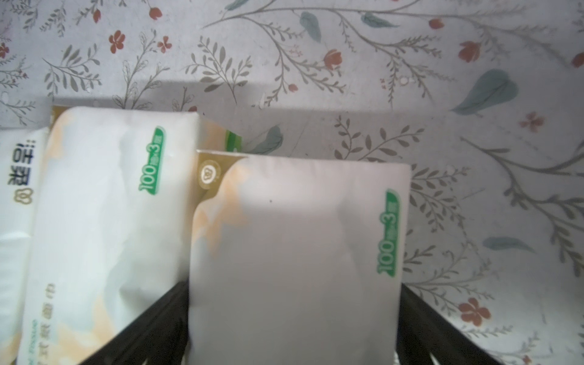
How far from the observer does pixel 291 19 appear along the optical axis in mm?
141

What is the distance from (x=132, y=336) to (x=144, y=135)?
2.83 inches

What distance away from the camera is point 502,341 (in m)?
0.111

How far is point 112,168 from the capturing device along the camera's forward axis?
93 mm

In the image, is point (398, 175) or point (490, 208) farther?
point (490, 208)

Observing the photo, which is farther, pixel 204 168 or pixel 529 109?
pixel 529 109

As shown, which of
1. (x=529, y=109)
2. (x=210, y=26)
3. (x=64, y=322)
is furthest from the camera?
(x=210, y=26)

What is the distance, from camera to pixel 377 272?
2.85 inches

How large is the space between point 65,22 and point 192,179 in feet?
0.713

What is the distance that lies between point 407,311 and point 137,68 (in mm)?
230

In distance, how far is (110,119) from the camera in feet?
0.317

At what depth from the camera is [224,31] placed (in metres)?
0.150

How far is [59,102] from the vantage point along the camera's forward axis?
17.6cm

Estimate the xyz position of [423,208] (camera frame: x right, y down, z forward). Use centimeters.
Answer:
(8.0, 1.6, 12.1)

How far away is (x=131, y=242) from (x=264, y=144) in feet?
0.287

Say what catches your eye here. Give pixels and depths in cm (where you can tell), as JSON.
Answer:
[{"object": "worktop", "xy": [474, 79], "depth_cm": 11.9}, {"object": "white tissue pack", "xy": [294, 227]}]

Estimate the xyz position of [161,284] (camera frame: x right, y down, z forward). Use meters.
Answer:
(-0.055, 0.042, 0.088)

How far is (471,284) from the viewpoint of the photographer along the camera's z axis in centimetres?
11.5
